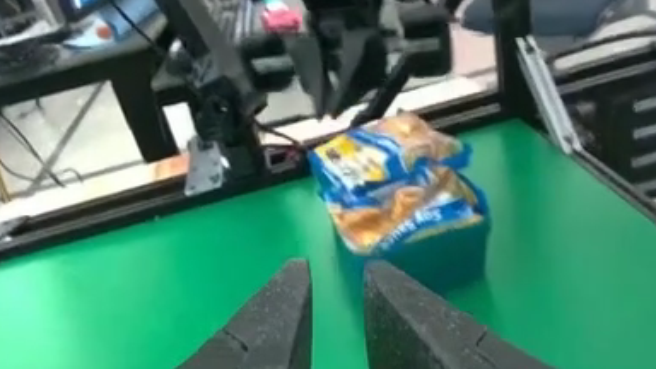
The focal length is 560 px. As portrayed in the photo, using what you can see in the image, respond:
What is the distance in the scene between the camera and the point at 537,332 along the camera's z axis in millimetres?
433

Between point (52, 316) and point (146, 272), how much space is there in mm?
108

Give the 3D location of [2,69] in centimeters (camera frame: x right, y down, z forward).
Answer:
(-63.2, -22.4, 102.5)

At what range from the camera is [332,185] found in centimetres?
50.3

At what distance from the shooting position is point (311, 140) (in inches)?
30.25

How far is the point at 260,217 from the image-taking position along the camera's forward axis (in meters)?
0.658

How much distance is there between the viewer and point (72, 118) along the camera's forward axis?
3.761m

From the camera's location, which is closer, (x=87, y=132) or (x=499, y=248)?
(x=499, y=248)

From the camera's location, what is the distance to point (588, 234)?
51.6cm

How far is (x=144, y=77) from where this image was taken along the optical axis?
40.48 inches

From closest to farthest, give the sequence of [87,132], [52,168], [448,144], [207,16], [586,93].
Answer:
1. [448,144]
2. [207,16]
3. [586,93]
4. [52,168]
5. [87,132]

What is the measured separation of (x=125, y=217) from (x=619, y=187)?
0.568 meters

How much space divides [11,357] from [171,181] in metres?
0.306

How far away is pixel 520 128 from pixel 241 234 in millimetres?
367

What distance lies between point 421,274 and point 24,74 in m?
0.877

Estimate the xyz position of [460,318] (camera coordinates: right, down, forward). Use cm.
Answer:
(1.9, 1.9, 8.1)

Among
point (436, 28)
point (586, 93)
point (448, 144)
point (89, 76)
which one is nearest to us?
point (436, 28)

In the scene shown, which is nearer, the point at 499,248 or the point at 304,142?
the point at 499,248

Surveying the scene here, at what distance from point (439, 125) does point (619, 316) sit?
35.3 centimetres

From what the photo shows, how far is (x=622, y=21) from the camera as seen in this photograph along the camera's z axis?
209.3 centimetres

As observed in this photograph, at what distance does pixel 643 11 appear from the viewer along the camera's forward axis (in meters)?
2.129

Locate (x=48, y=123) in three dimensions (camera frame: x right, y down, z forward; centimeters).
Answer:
(-197.1, -42.8, 375.3)

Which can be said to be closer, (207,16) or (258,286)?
(258,286)
